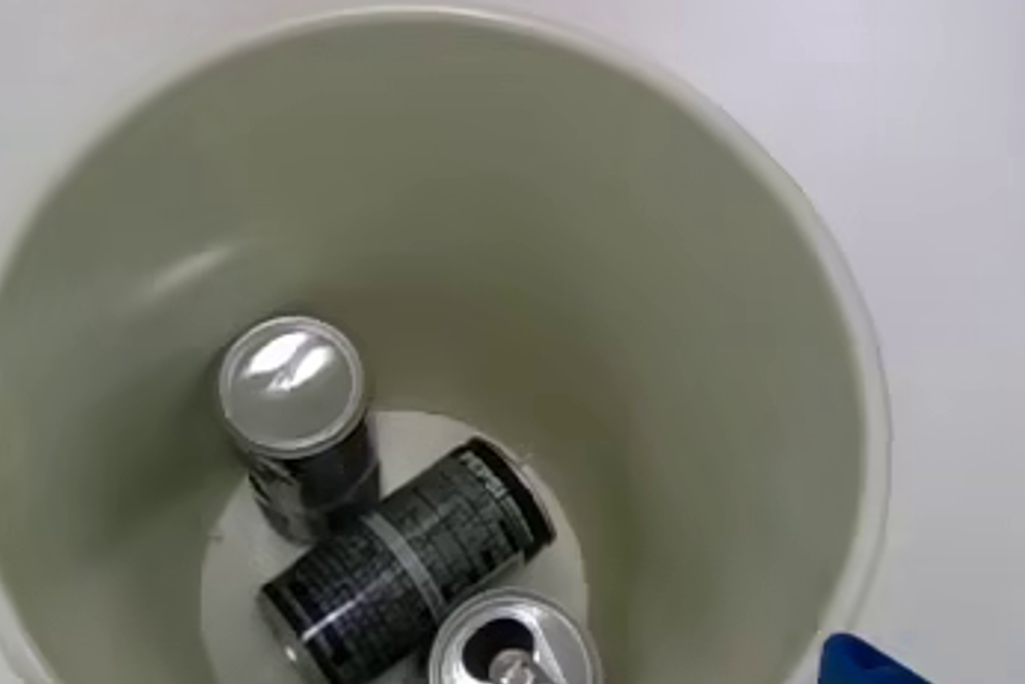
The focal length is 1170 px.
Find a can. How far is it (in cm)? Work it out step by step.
Location: (389, 587)
Edges: (291, 656), (530, 485)
Apparent size = sqrt((530 - 291)^2 + (656 - 485)^2) = 294 px
Physical size ≈ 10.5 cm
Depth = focal length * physical size / apparent size = 1170 * 10.5 / 294 = 41.8 cm
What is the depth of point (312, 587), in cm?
40.8
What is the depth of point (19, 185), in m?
0.534
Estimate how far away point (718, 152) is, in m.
0.293
